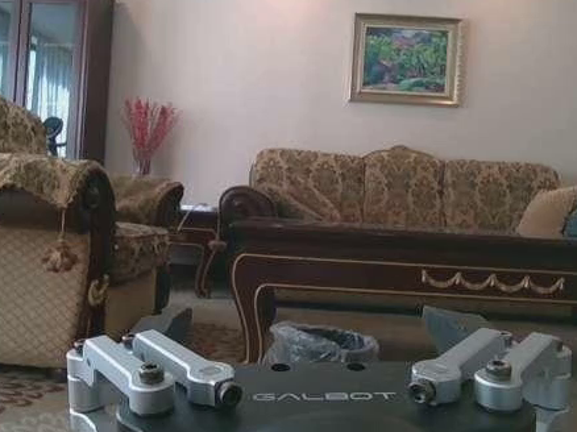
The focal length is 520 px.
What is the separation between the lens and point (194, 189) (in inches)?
145.66

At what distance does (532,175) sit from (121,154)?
2.843 m

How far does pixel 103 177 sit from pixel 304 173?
2.064m

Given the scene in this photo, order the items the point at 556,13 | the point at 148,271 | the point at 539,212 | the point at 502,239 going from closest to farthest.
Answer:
the point at 502,239
the point at 148,271
the point at 539,212
the point at 556,13

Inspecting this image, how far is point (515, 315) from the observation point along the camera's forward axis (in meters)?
2.742

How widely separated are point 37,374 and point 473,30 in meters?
3.496

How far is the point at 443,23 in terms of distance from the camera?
3.681 metres

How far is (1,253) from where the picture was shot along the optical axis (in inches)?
58.67

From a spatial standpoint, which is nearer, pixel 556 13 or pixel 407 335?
pixel 407 335

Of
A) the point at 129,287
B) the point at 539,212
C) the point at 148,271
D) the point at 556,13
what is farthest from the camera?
the point at 556,13

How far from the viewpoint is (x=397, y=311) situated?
2.821 metres

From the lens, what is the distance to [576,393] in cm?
172.6

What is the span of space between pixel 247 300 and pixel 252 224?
0.814 feet

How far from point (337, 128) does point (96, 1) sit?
6.105 feet

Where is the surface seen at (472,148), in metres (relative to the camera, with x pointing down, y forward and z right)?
(-0.485, 3.707, 1.314)

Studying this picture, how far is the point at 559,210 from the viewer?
299.7 centimetres

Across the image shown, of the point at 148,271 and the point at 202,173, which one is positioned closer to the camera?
the point at 148,271

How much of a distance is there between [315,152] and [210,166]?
79.4cm

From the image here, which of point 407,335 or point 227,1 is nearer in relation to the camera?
point 407,335

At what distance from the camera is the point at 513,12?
3691 mm

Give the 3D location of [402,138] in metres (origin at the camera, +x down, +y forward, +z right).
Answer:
(-0.553, 3.719, 0.818)

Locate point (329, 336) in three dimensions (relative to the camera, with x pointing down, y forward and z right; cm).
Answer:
(30.1, 130.8, 10.4)

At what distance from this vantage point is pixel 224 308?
2.696 meters
